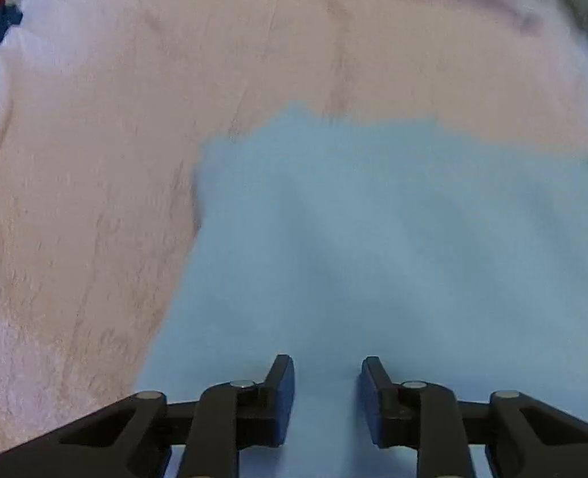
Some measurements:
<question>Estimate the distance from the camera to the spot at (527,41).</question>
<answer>Approximately 53.2cm.</answer>
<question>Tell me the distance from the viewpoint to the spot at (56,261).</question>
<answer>22.7cm or so.</answer>
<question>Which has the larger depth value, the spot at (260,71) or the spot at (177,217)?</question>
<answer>Farther: the spot at (260,71)</answer>
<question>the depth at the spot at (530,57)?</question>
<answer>It's 49.3cm away.</answer>
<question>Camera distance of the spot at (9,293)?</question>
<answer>The depth is 20.8cm.</answer>
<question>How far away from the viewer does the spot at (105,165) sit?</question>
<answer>I'd say 28.3cm.</answer>
